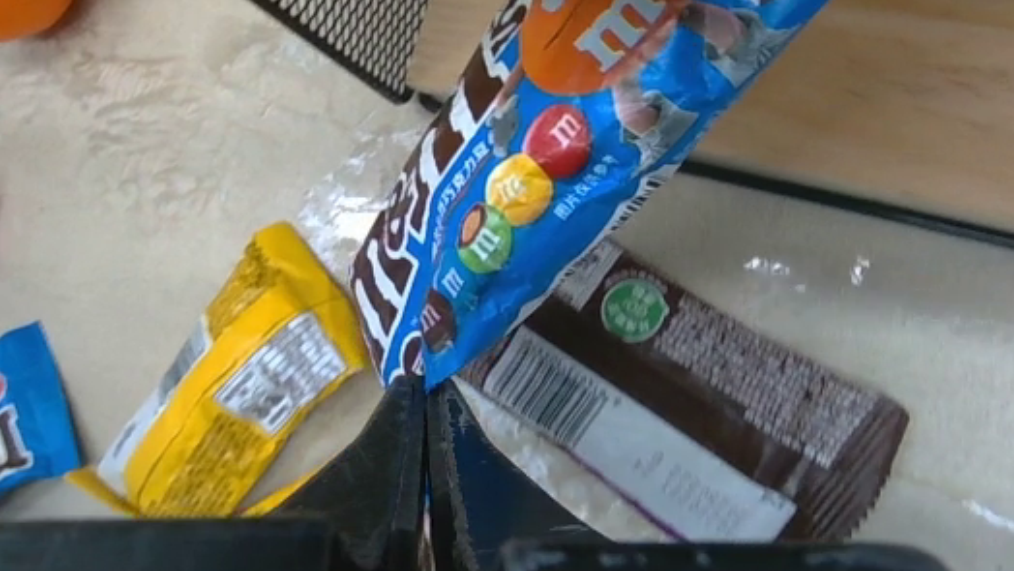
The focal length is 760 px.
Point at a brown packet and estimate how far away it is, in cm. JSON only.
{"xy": [724, 434], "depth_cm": 19.1}
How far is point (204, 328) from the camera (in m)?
0.25
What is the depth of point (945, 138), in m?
0.17
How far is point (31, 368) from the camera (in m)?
0.30
